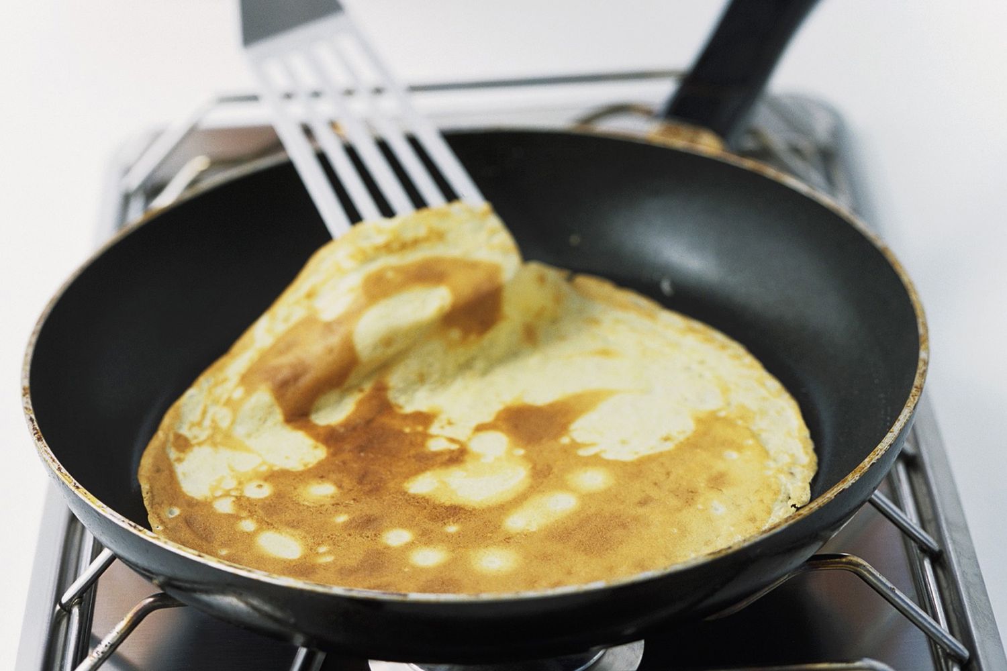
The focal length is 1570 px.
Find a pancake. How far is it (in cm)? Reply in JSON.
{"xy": [471, 425], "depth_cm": 53.7}
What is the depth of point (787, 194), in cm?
60.2
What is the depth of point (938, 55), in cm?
67.0
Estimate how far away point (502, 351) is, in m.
0.573
